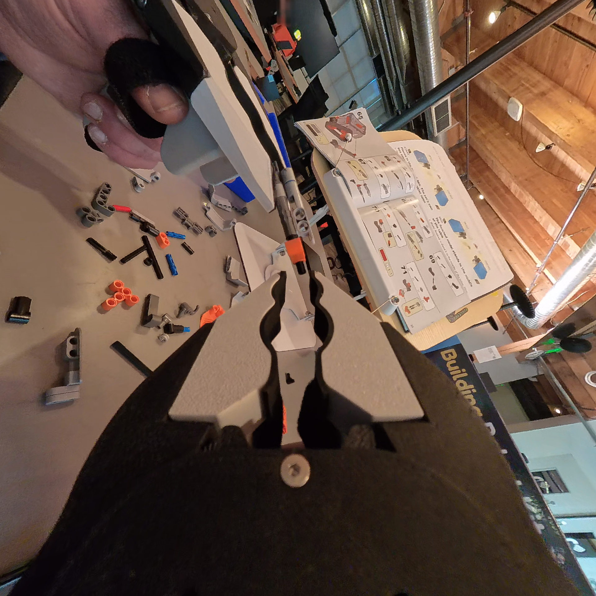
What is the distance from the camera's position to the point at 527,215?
4.86 meters

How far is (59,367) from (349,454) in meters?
0.19

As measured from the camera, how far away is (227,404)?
0.215 ft

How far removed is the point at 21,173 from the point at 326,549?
0.936ft

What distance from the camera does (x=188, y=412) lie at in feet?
0.21

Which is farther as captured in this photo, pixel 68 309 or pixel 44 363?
pixel 68 309

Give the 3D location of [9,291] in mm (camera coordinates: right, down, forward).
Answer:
(-177, -4, 154)

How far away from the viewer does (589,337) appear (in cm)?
453.0

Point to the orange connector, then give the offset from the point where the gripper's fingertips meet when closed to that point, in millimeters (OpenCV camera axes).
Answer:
(295, 250), offset (-2, -11, -17)

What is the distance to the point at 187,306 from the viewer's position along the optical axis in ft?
0.83

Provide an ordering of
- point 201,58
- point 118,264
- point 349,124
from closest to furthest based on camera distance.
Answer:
1. point 201,58
2. point 118,264
3. point 349,124

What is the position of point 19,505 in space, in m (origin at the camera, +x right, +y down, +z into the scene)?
(-0.139, 0.103, 0.125)

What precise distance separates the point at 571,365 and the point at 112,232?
294.78 inches

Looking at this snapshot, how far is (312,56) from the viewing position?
497.6 cm

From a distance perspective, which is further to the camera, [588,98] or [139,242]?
[588,98]

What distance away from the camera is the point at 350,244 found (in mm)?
344

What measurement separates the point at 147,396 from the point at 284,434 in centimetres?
28.1

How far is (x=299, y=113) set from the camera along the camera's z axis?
248.8 centimetres

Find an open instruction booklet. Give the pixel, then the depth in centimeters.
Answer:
[416, 232], 36.8 centimeters

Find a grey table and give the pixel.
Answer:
[48, 322]
